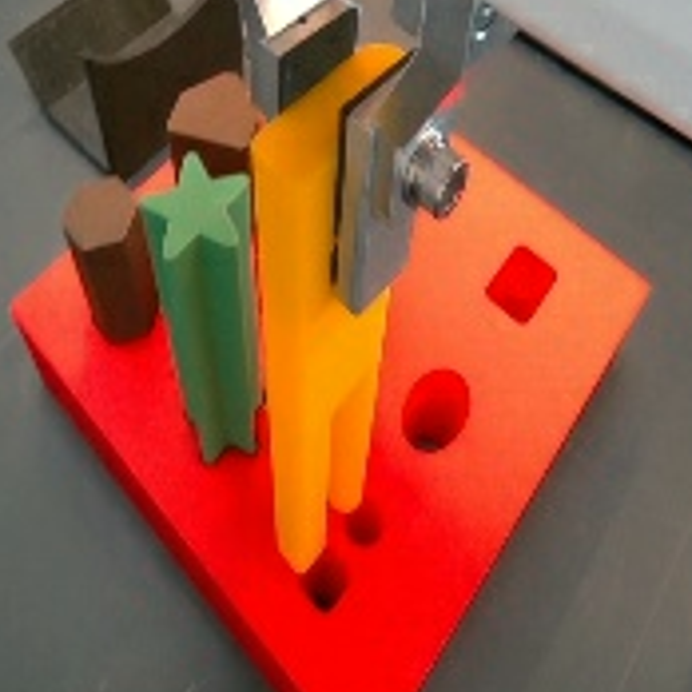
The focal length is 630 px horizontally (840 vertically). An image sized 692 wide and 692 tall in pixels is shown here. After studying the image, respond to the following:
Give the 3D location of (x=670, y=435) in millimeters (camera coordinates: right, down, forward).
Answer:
(174, 36, 348)

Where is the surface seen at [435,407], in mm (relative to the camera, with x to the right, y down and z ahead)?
(44, 23, 313)

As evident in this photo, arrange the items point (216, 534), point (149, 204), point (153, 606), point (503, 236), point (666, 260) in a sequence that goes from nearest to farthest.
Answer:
point (149, 204) < point (216, 534) < point (153, 606) < point (503, 236) < point (666, 260)

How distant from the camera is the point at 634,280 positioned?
32.8cm

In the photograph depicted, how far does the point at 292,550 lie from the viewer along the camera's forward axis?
0.225 m

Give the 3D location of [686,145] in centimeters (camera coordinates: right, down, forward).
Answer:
(23.5, -10.5, 45.3)

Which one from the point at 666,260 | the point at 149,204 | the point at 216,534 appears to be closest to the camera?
the point at 149,204

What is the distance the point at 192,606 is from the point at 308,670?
0.079 metres

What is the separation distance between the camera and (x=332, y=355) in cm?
16.6

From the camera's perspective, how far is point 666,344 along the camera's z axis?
0.375 meters

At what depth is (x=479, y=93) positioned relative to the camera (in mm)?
464

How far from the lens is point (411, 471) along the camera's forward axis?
27.3cm

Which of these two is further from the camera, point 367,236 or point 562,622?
point 562,622

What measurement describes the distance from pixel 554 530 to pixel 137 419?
208mm

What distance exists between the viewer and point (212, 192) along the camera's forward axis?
0.197 m

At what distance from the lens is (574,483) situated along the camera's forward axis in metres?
0.331

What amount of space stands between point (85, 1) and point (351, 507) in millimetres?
355

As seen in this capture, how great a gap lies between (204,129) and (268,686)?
0.192 m

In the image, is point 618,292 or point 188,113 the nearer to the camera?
point 188,113

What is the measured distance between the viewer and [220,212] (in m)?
0.194

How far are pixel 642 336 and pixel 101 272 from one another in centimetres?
30.1

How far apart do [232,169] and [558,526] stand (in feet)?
0.682

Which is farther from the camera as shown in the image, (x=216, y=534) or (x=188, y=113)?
(x=188, y=113)
